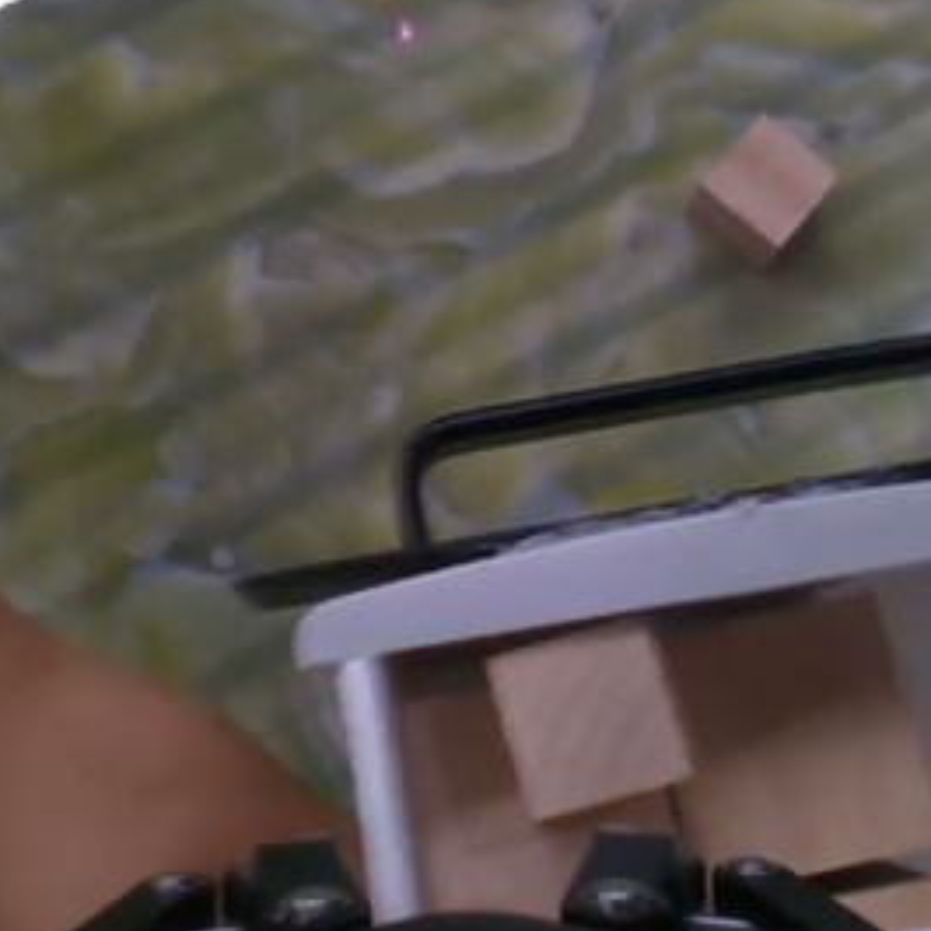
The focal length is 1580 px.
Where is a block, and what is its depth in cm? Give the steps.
Location: (771, 180)
Edges: (724, 240), (800, 144)
Size in the image = √((800 − 724)² + (240 − 144)²) = 122 px
Physical size ≈ 3.6 cm
Distance from the camera = focal length × physical size / size in the image = 1580 × 3.6 / 122 = 46.6 cm
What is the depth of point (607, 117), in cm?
50.0
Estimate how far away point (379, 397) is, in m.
0.48
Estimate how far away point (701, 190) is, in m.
0.47
